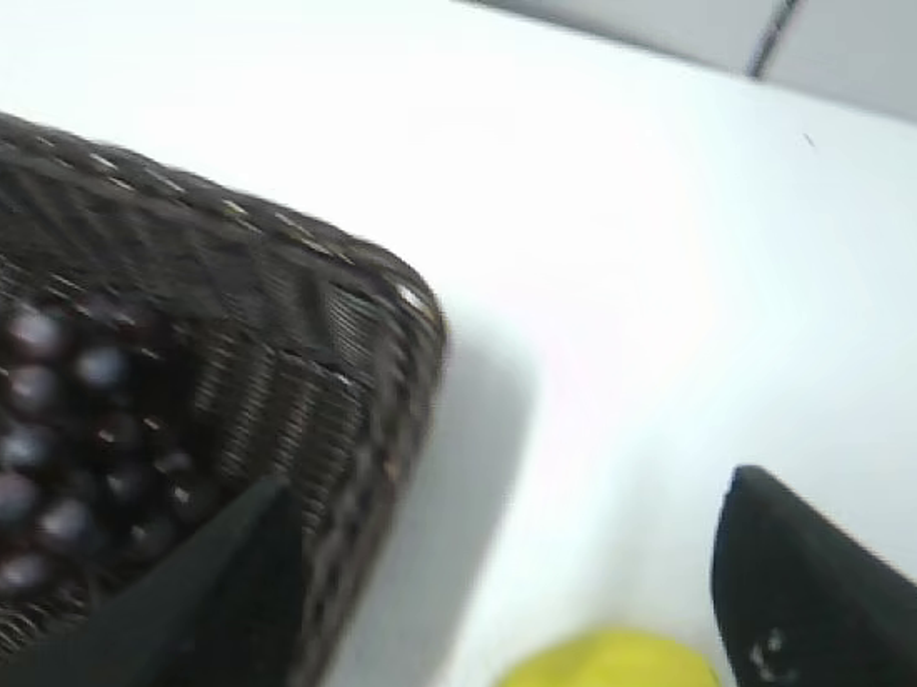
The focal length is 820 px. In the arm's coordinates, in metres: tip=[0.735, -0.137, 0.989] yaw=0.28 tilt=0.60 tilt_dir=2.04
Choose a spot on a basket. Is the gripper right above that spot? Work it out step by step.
Basket: pixel (340, 357)
Spot straight below the gripper: (566, 516)
Error right in the picture ≈ -0.086 m
Error up in the picture ≈ 0.062 m
Picture right, in the arm's axes = (cos(yaw), sin(yaw)) = (cos(0.28), sin(0.28)) = (0.961, 0.276)
Picture up, in the arm's axes = (-sin(yaw), cos(yaw)) = (-0.276, 0.961)
Move = error right * picture right + error up * picture up = -0.086 * (0.961, 0.276) + 0.062 * (-0.276, 0.961) = (-0.100, 0.036) m
Target = tip + move = (0.735, -0.137) + (-0.100, 0.036) = (0.635, -0.101) m
Distance to move = sqrt((-0.100)^2 + 0.036^2) = 0.106 m
Lined up (within 0.02 m)? 0.106 >= 0.02, so no
